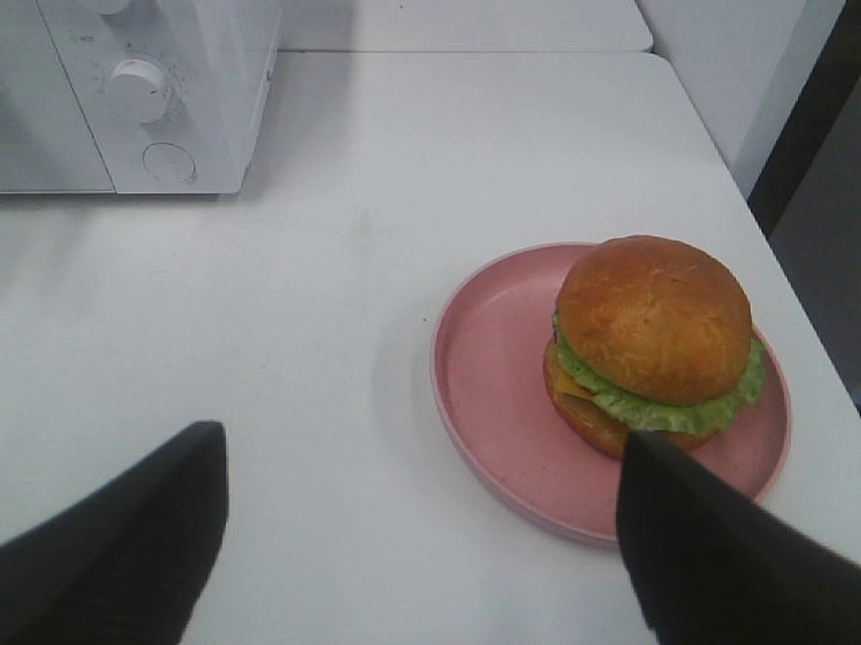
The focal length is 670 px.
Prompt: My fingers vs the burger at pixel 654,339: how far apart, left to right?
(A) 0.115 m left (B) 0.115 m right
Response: (B) 0.115 m right

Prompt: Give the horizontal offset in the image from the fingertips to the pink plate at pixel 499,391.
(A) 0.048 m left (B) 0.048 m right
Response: (B) 0.048 m right

